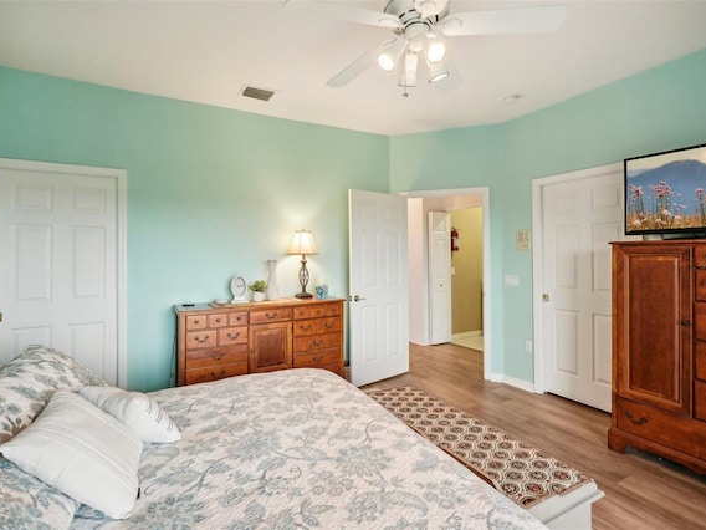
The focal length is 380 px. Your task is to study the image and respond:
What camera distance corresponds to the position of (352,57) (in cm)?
260

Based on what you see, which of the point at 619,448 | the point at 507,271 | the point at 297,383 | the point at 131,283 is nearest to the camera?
the point at 297,383

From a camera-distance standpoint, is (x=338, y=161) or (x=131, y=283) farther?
(x=338, y=161)

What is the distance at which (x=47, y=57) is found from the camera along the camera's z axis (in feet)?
8.36

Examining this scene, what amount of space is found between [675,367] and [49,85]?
15.2 feet

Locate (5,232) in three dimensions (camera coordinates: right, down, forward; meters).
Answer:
(-2.47, -0.23, 2.67)

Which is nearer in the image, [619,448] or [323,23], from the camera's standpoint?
[323,23]

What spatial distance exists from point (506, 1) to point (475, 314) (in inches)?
190

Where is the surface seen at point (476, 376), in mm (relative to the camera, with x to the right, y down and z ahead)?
(1335, 1203, 4156)

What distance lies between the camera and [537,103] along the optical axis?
3.45 m

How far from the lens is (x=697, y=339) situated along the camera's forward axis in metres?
2.21

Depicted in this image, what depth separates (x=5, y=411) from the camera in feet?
3.67

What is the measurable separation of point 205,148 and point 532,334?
3503 millimetres

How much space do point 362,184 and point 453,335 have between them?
297 cm

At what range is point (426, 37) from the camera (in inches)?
71.5

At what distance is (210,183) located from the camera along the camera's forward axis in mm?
3393

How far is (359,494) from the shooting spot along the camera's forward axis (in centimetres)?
110

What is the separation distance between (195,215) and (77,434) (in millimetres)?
2498

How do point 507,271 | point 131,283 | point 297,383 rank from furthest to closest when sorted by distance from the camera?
point 507,271
point 131,283
point 297,383

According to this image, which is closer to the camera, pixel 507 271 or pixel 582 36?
pixel 582 36

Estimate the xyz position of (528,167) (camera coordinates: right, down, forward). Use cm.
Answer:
(169, -94, 371)

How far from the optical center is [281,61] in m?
2.63

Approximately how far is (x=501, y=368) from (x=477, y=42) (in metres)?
3.03
